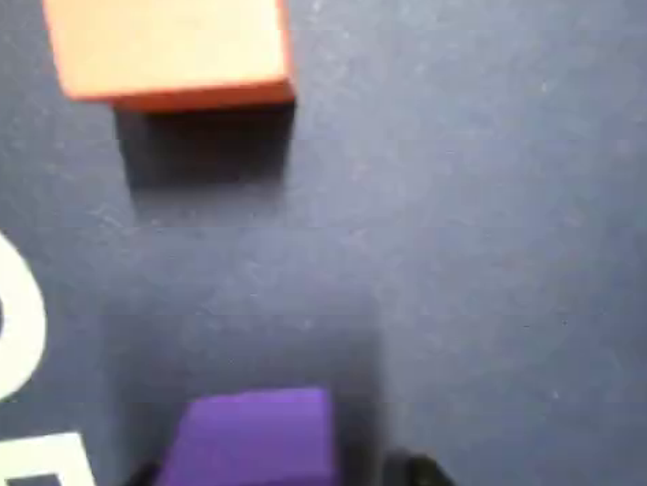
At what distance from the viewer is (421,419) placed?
0.096 metres

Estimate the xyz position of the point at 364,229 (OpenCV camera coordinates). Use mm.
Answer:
(8, -3, 87)

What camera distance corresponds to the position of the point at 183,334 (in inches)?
3.61

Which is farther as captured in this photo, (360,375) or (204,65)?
(360,375)

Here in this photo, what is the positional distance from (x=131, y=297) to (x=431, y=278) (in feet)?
0.185

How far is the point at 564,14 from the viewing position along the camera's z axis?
0.256 ft

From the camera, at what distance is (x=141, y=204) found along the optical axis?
0.086 metres

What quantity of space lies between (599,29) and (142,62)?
71 mm

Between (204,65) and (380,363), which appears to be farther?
(380,363)

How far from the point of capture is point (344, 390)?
3.74 inches

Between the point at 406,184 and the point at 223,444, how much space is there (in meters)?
0.055

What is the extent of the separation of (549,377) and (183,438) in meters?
0.072

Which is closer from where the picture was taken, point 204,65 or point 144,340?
point 204,65

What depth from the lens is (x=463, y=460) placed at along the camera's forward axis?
9.8 centimetres

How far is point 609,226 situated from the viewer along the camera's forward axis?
8.6cm

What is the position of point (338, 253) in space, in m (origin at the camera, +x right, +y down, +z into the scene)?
(0.003, 0.002, 0.089)

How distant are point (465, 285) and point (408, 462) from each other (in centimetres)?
4.1

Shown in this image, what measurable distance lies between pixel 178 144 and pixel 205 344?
0.037 metres

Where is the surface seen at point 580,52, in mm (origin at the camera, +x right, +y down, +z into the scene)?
(43, -32, 80)

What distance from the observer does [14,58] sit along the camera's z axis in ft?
0.264

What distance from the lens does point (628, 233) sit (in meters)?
0.087
